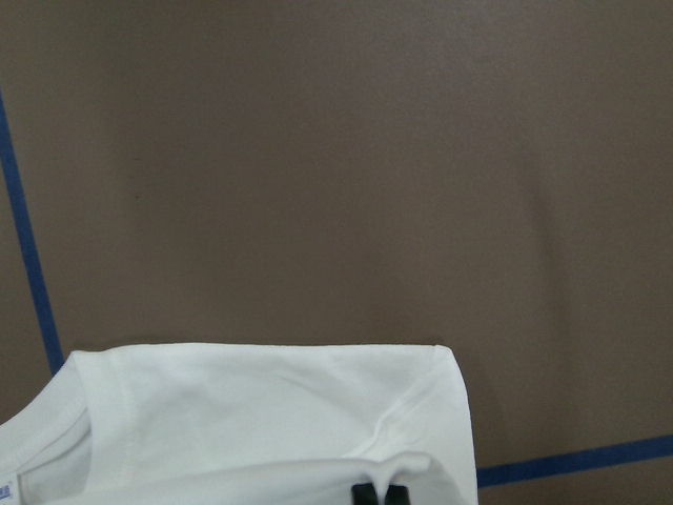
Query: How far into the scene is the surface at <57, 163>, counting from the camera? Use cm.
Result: The surface at <57, 163> has a depth from the camera of 27.8 cm.
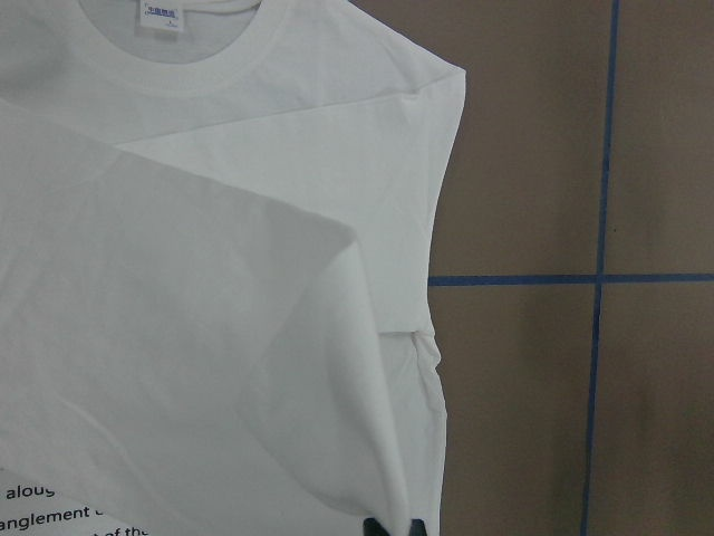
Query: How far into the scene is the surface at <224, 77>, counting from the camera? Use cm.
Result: The surface at <224, 77> has a depth from the camera of 41.9 cm.
